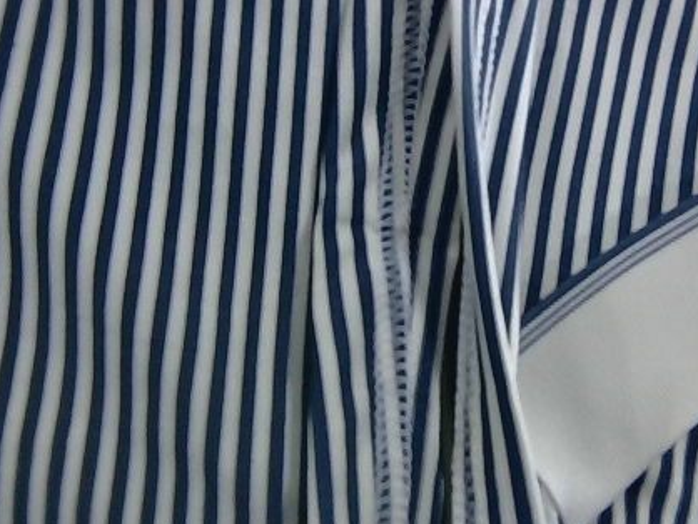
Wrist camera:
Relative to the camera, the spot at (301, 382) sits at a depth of 158 mm.
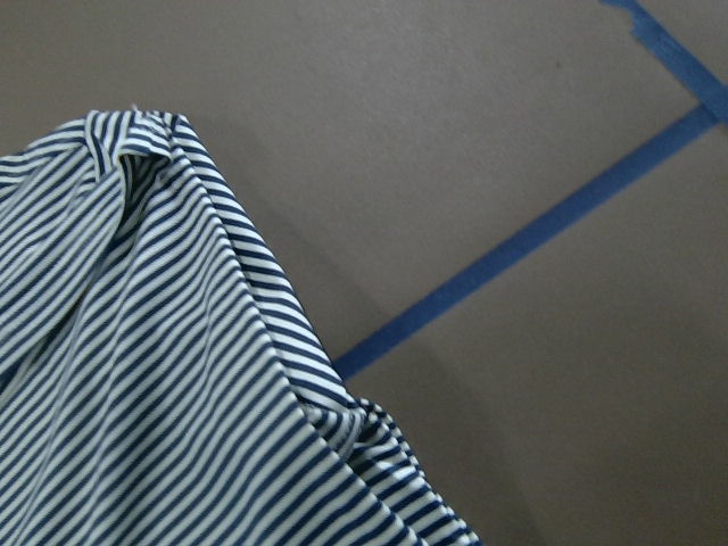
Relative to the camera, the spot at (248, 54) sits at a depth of 257 mm.
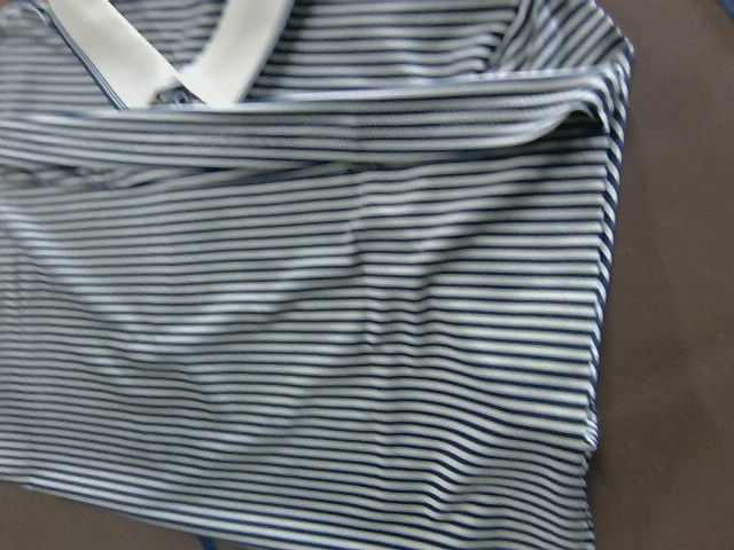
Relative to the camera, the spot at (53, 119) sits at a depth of 346 mm.
